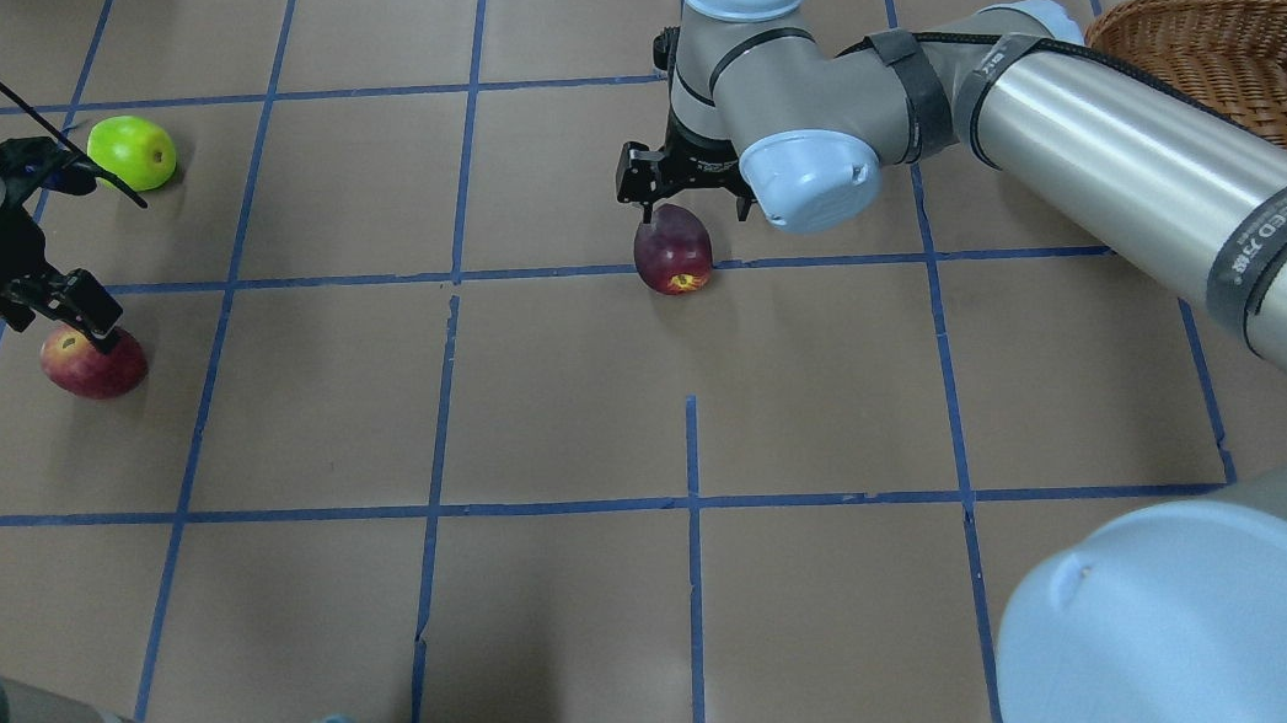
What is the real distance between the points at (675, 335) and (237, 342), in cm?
44.6
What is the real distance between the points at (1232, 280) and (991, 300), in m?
0.523
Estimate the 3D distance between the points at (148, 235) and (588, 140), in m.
0.493
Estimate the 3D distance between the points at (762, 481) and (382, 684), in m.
0.374
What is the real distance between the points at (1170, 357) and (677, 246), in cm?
48.2
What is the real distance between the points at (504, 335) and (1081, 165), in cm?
58.8
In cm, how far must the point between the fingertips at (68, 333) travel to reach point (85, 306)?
10.7
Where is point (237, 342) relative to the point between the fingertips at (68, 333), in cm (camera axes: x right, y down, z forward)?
11.7, 1.4, 8.0
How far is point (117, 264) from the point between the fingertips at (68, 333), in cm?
14.9
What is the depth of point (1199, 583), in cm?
19.8
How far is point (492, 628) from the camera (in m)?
0.749
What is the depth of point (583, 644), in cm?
74.2
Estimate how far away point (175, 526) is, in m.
0.803
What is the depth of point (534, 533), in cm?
78.0
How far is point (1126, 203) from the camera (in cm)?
39.3
